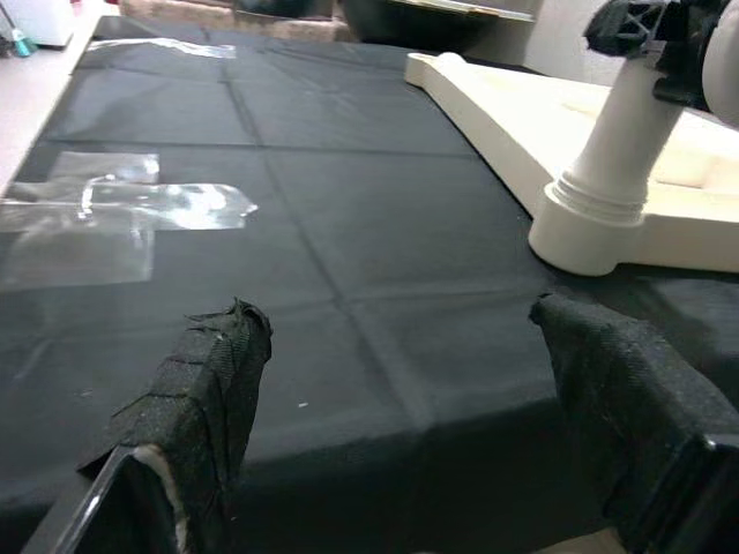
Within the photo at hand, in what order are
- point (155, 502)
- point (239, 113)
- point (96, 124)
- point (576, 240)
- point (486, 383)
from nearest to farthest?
point (155, 502) < point (486, 383) < point (576, 240) < point (96, 124) < point (239, 113)

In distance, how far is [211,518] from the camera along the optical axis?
0.073 m

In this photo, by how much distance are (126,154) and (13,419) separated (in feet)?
0.718

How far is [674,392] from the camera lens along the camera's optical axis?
0.065m

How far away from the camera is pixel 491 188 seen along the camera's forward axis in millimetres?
377

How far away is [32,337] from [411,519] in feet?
0.502

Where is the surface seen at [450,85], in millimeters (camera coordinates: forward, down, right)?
(530, -217, 86)

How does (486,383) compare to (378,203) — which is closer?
(486,383)

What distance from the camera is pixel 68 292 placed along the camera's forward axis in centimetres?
19.0

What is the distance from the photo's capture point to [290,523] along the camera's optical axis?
0.502 ft

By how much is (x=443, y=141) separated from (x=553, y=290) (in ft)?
0.808

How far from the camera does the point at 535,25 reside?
39.59 inches

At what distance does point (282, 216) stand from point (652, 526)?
0.242 meters

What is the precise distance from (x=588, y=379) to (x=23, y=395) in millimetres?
162

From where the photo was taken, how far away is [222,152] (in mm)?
341

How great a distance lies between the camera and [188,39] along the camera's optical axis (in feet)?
2.179

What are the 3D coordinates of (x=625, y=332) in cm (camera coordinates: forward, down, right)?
(7.7, 0.9, 4.1)

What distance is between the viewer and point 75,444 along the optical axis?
0.137 meters

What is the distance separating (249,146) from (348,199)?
0.105 metres

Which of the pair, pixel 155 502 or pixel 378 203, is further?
pixel 378 203

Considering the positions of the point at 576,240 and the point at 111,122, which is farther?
the point at 111,122

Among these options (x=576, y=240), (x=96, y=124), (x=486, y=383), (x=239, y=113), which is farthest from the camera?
(x=239, y=113)

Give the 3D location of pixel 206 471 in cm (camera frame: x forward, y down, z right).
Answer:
(7.0, 2.9, -2.5)
